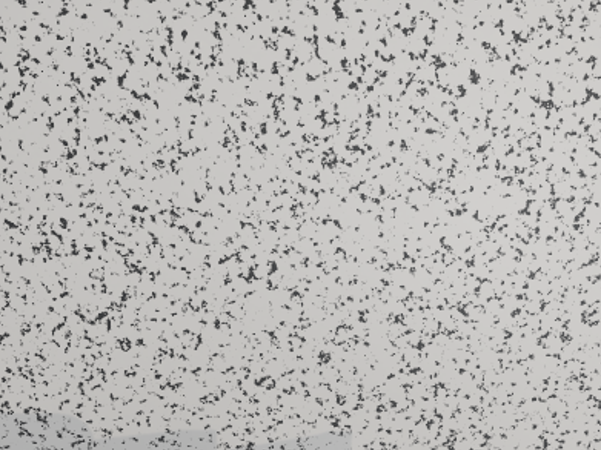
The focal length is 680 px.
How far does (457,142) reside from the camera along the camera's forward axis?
0.343ft

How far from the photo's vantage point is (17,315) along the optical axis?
0.378 ft

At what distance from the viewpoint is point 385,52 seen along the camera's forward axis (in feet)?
0.332

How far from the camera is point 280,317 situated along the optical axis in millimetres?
114

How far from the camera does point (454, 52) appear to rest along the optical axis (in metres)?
0.101

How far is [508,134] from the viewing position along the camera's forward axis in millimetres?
104
